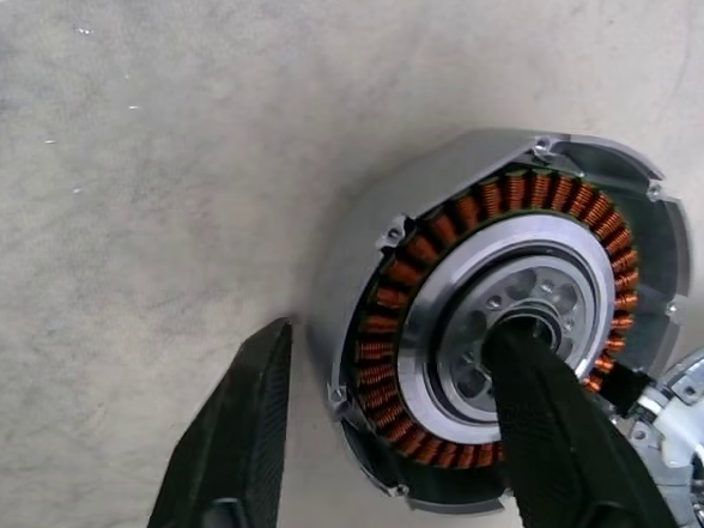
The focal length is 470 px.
Depth of the motor housing at (x=510, y=315) from the viewer, in inches? Just the number. 3.6
Is the spot at pixel (x=503, y=90) in front of the spot at pixel (x=495, y=353), as seen from the camera? No
Check whether the distance from the camera to the spot at pixel (x=242, y=190) is below 8.6 inches. Yes
Depth reading at the spot at pixel (x=70, y=346), in inches? Just the number. 3.8
Please report the distance between the lens and the spot at pixel (x=319, y=128). In inches, please. Just the number. 4.0
